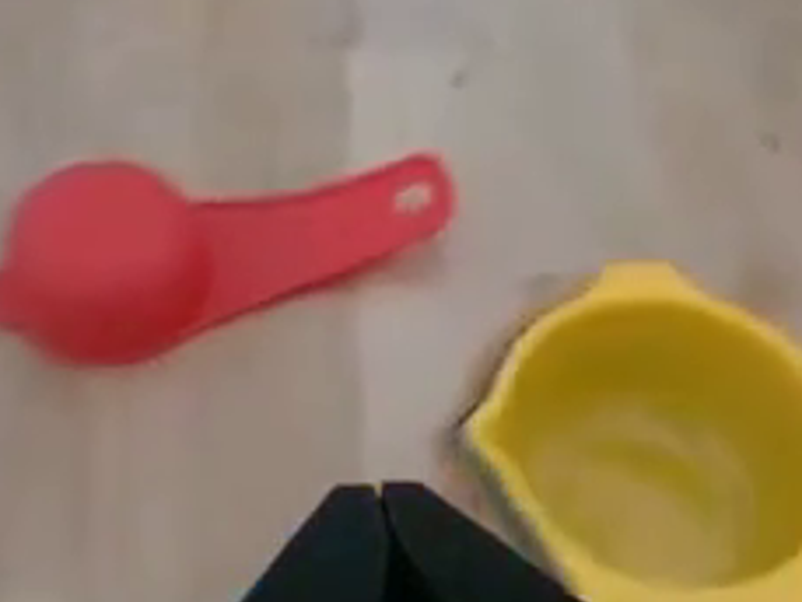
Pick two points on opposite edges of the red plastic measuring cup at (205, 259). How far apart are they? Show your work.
Actual size ≈ 10.9 cm
Endpoints: (0, 264), (386, 256)
Size in pixels = √((386 - 0)² + (264 - 256)²) = 386 px
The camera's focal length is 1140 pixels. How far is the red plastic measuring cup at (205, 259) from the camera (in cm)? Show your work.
Depth = focal length · actual size / size in pixels = 1140 · 10.9 / 386 = 32.2 cm
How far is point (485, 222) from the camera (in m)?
0.34
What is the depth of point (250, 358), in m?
0.32
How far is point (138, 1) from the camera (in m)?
0.40
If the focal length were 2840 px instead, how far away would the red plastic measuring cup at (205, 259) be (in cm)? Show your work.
Depth = focal length · actual size / size in pixels = 2840 · 10.9 / 386 = 80.2 cm
